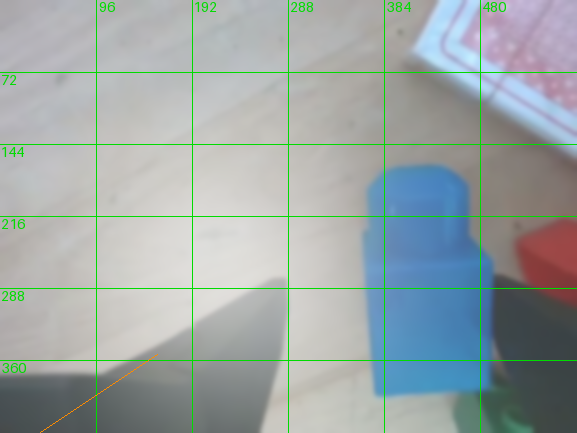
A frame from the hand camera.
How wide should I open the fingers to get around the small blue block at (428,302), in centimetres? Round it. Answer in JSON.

{"result_cm": 3}

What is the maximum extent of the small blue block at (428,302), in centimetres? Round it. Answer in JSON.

{"result_cm": 6}

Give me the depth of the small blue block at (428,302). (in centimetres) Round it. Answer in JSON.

{"result_cm": 10}

